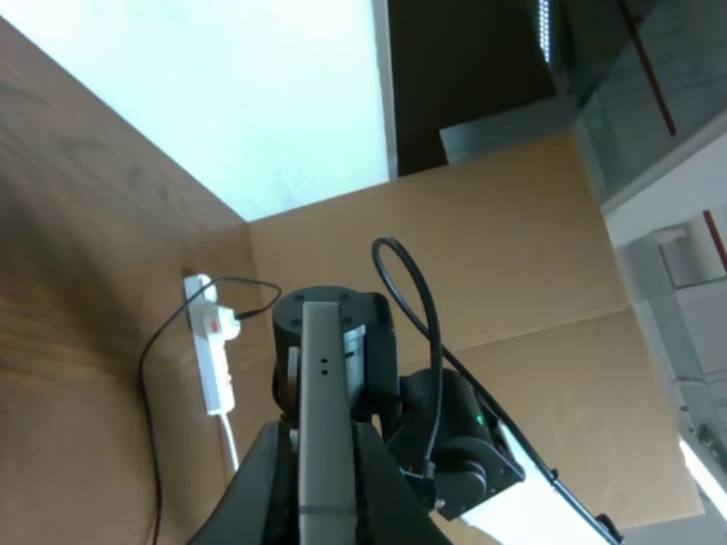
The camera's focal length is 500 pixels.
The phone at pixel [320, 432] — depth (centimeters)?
8.4cm

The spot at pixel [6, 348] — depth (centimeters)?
36.3cm

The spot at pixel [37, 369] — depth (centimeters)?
39.1cm

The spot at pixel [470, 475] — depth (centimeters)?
28.7cm

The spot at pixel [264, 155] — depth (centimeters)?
87.5cm

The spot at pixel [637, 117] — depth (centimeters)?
257.3cm

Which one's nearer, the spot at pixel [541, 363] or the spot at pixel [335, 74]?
The spot at pixel [335, 74]

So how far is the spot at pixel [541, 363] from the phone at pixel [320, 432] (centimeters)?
101.4cm

